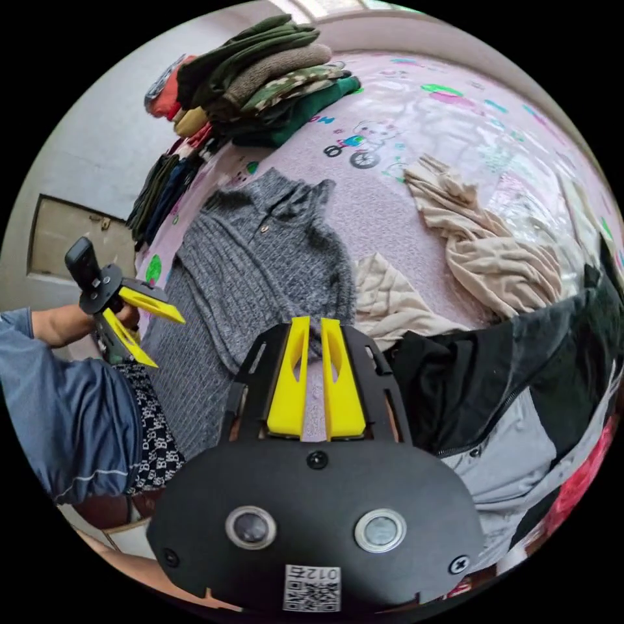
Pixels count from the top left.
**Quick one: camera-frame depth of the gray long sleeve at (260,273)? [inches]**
15.0 inches

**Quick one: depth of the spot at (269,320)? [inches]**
13.5 inches

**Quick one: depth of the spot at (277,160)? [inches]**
17.9 inches

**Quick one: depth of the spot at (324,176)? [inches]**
14.8 inches

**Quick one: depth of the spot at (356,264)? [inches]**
12.8 inches

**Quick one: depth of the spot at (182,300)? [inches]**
20.4 inches

